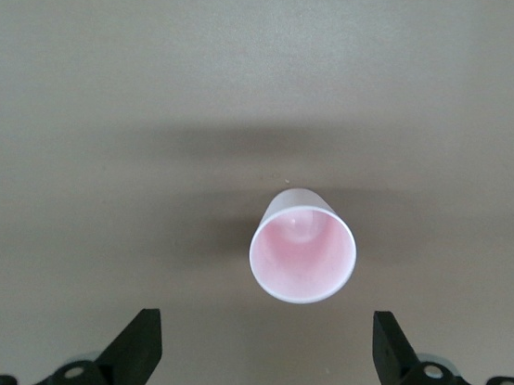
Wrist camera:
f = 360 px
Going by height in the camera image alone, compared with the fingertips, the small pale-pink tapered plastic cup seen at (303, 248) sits higher.
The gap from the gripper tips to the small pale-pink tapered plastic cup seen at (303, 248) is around 17 cm.
